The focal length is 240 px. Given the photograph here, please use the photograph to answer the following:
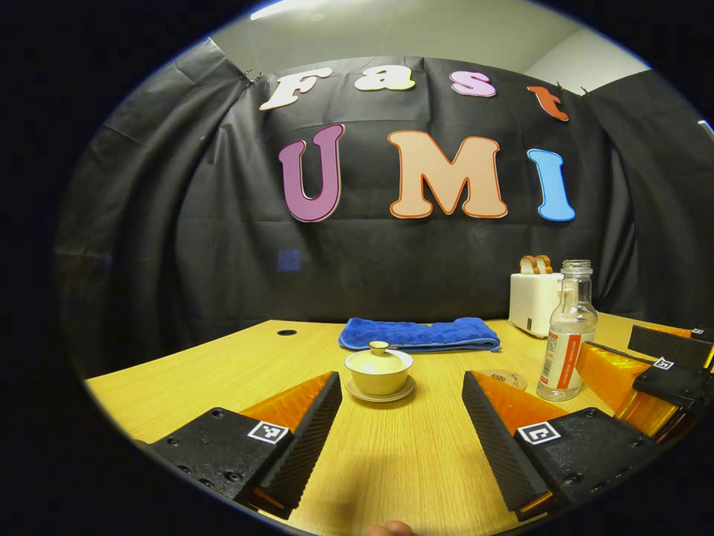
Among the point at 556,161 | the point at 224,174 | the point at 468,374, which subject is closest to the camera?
the point at 468,374

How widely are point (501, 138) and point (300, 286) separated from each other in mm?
839

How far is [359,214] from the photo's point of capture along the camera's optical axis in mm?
650

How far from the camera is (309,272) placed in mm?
718

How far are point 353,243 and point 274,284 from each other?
12.06 inches

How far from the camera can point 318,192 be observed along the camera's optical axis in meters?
0.65

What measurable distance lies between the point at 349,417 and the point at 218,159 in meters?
0.96

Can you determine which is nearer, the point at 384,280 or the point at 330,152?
the point at 330,152

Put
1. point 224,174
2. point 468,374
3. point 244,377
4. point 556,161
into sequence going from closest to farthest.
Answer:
point 468,374 < point 244,377 < point 556,161 < point 224,174

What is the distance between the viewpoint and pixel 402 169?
1.949 feet

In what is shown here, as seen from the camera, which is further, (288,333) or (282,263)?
(282,263)

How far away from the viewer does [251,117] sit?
717 millimetres

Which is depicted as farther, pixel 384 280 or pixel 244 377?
pixel 384 280

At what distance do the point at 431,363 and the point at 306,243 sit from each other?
0.52 m

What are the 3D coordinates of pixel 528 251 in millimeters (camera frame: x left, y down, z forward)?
(-490, -57, 556)

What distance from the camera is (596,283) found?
1.461ft

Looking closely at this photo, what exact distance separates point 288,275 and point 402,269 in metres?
0.36

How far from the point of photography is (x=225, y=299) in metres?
0.71

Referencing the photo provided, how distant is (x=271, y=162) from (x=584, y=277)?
892mm

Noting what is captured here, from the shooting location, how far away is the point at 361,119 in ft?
2.06

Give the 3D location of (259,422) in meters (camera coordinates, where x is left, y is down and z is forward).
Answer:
(0.047, 0.073, 0.076)

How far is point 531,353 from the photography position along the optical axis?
332 mm

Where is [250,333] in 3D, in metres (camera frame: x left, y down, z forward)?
(0.304, 0.197, 0.593)
